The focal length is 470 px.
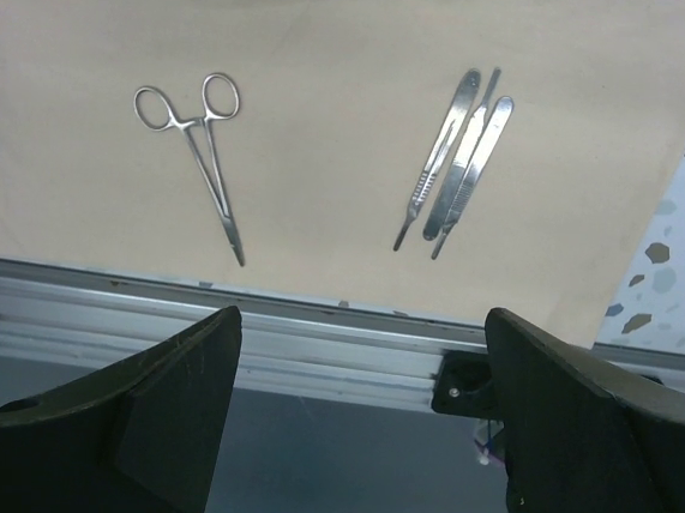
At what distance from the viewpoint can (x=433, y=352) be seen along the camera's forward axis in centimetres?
40.6

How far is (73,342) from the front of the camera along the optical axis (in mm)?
430

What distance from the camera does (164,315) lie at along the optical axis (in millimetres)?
409

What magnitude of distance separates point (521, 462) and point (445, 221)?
241mm

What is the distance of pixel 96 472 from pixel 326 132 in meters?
0.270

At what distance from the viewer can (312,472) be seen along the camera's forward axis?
1.639ft

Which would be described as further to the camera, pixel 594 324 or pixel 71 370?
pixel 71 370

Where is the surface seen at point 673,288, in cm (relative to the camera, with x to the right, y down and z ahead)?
(26.1, 2.5, 35.5)

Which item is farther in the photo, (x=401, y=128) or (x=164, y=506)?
(x=401, y=128)

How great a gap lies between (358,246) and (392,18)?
15.6 cm

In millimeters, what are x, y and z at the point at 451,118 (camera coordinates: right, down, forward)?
(71, -89, 302)

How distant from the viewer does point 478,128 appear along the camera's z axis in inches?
11.98

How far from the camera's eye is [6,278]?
399mm

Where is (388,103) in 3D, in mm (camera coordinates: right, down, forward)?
(29, -98, 301)

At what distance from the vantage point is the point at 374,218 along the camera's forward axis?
0.344 metres

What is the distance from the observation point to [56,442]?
0.063 m

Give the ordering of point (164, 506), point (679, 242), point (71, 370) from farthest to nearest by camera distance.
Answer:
point (71, 370) > point (679, 242) > point (164, 506)

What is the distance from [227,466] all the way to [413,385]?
0.752 ft

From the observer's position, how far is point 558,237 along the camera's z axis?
339mm

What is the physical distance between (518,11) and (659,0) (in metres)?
0.079

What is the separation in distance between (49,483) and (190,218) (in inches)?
12.13

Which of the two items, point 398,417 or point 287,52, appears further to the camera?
point 398,417

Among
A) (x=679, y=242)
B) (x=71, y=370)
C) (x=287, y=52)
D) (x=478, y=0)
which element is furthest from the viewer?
(x=71, y=370)
